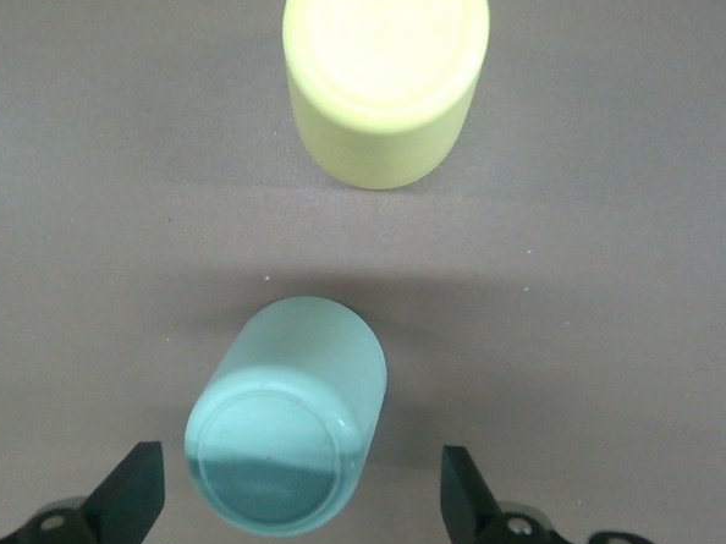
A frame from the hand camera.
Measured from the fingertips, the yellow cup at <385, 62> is 5.0 in away.
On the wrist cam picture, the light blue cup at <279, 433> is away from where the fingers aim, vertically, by 0.7 in up.
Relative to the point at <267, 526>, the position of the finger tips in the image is higher.
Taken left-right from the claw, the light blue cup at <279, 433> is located 0.3 in to the left.
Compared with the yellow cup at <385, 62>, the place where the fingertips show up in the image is lower.
